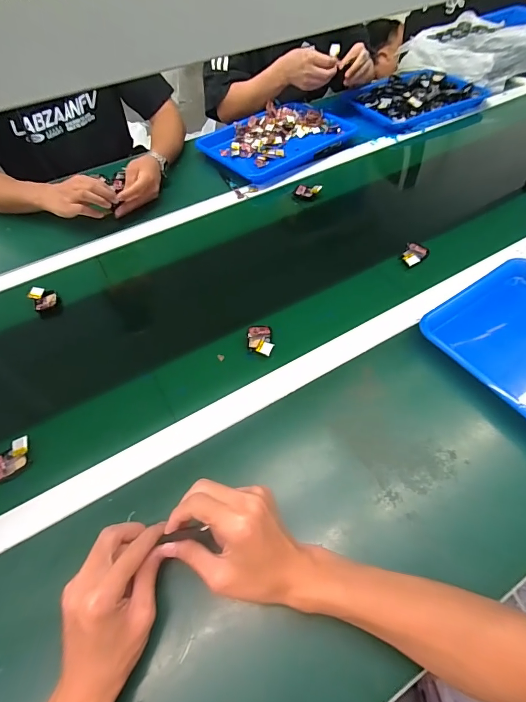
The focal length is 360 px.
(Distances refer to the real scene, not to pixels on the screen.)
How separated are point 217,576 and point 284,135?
3.011 feet

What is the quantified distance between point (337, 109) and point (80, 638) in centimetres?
115.7

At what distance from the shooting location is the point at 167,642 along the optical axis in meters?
0.356

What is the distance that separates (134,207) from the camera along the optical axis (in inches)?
28.84

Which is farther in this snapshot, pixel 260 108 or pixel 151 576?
pixel 260 108

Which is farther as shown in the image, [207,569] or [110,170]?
[110,170]

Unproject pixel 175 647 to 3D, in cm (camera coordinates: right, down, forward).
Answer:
(-8.5, 28.9, 35.5)

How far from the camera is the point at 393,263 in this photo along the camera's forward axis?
0.632 meters

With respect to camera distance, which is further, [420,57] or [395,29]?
[395,29]

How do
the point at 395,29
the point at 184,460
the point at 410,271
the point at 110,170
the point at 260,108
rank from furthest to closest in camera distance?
the point at 395,29
the point at 260,108
the point at 110,170
the point at 410,271
the point at 184,460

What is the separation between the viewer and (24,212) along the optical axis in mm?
729

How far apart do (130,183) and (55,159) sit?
29.3cm

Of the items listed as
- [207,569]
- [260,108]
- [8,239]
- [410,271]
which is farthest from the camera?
[260,108]

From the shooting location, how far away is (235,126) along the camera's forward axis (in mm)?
876

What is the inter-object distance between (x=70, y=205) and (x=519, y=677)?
2.813ft

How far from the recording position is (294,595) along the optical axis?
0.320 meters

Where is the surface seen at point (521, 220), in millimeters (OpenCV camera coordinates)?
(492, -248, 691)

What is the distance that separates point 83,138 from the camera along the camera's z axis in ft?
2.851

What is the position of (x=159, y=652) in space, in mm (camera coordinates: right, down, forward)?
(-100, 291, 351)

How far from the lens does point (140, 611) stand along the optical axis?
32.0cm

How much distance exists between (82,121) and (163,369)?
2.311ft

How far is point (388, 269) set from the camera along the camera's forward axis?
2.051ft

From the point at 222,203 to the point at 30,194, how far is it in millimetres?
358
